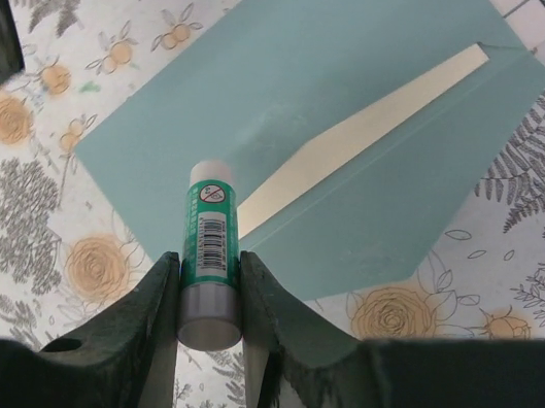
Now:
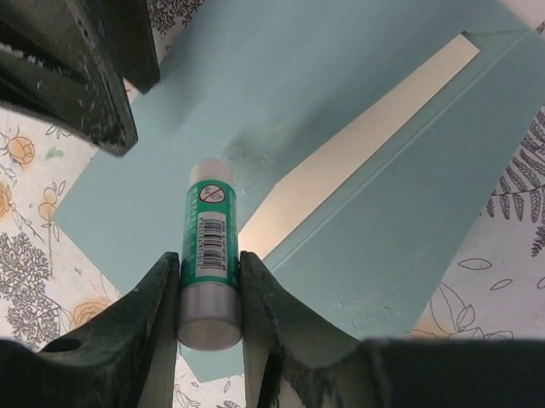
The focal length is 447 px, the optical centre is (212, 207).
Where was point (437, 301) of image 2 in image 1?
[424, 264]
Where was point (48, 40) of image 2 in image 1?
moved
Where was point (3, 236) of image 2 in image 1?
[13, 162]
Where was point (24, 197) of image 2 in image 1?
[47, 125]
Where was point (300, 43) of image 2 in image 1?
[345, 28]
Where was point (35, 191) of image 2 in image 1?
[61, 121]
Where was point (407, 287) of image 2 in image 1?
[401, 250]
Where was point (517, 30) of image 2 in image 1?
[518, 48]
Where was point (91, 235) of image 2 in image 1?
[111, 171]
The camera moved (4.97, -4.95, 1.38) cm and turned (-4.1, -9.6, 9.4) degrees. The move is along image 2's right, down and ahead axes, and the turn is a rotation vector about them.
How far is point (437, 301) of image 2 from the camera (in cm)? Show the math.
In image 1: (424, 264)
Lens distortion: small
Corrected for the turn = (424, 264) rotated by (4.1, 9.6, -9.4) degrees = (528, 191)
Parallax in y = 191 − 301 = -110 px
Pixels from centre = 191 − 207 = -16 px
Depth = (focal length × move down − pixels from centre × move ahead) / parallax = (447 × (-4.95) − (-16) × 1.38) / (-110) = (-2212.65 − (-22.08)) / (-110) = -2190.57 / (-110) = 19.9 cm
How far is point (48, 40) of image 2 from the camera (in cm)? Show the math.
In image 1: it moved, so can't triangulate
Depth ≈ 14.4 cm
